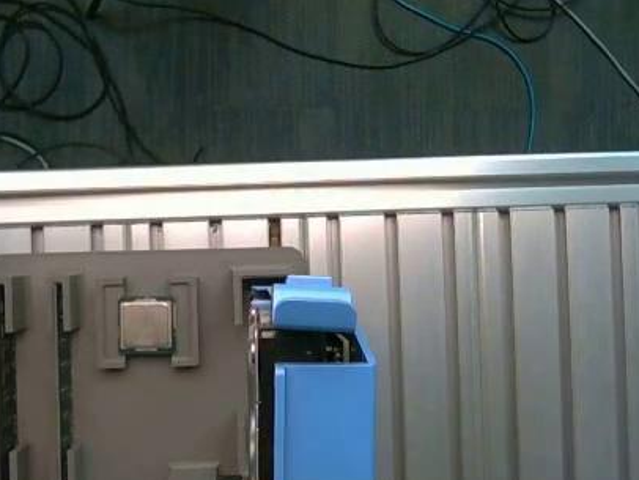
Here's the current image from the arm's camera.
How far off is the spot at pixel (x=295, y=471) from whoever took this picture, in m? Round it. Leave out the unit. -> 0.12
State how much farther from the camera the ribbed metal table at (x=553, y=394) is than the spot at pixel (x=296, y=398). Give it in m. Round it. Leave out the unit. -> 0.33
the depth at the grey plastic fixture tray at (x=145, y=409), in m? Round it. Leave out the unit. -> 0.40
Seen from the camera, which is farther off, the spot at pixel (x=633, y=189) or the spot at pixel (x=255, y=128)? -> spot at pixel (x=255, y=128)
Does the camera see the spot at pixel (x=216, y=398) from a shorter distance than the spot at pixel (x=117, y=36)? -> Yes
